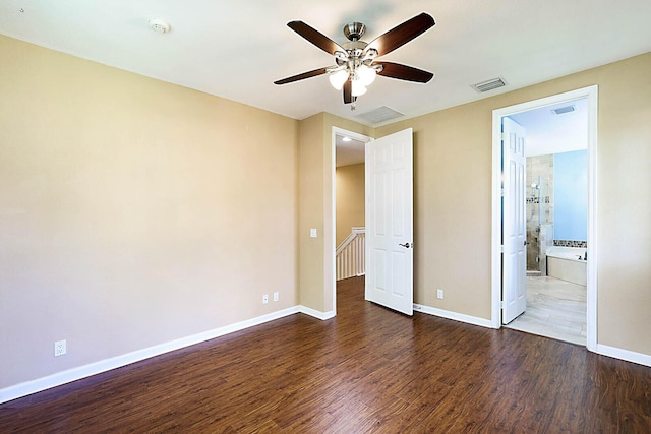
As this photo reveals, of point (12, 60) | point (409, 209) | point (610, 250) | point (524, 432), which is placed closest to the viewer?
point (524, 432)

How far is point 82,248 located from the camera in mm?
2576

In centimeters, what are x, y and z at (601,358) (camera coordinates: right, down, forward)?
(259, 133, 279)

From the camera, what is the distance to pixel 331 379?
2.52m

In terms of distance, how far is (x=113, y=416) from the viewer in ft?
6.84

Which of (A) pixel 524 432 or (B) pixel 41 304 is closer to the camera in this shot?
(A) pixel 524 432

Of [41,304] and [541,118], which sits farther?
[541,118]

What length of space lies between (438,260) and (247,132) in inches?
119

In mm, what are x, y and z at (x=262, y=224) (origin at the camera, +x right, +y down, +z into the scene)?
(-820, 93, 3893)

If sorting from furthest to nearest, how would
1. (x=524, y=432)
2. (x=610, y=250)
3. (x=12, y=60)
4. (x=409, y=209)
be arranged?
(x=409, y=209)
(x=610, y=250)
(x=12, y=60)
(x=524, y=432)

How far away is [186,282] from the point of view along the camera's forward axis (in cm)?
319

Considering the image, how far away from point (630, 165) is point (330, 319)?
351cm

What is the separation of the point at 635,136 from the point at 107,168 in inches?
189

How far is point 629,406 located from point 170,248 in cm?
404

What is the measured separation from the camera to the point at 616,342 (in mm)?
2783

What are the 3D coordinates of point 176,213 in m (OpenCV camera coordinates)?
(-1.57, -0.03, 3.12)

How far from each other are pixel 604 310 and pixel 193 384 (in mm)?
3816

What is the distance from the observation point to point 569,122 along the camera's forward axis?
4.47 metres

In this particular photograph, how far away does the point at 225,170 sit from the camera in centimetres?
352

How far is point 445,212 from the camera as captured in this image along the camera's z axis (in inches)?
156

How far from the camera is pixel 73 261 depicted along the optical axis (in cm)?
253

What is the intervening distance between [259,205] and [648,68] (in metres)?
4.08
